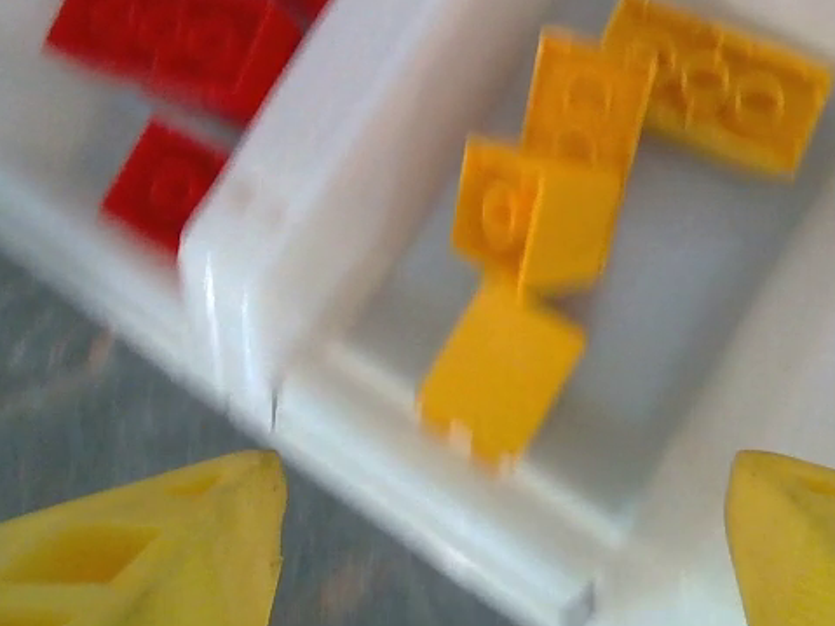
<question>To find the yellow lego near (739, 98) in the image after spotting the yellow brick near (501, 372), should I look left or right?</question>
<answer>right</answer>
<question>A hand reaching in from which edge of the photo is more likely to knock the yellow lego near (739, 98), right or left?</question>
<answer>right</answer>
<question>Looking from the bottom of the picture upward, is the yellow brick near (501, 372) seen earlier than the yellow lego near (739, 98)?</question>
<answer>yes</answer>
